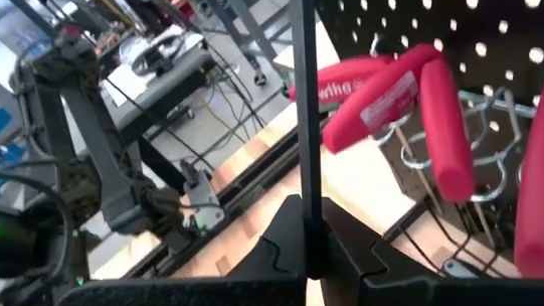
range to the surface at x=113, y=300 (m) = 0.034
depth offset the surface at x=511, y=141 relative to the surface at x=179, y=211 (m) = -0.379
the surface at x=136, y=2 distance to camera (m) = 1.073
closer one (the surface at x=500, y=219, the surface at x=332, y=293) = surface at x=332, y=293
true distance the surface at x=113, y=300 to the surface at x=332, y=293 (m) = 0.061
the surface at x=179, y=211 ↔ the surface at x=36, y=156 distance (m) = 0.219
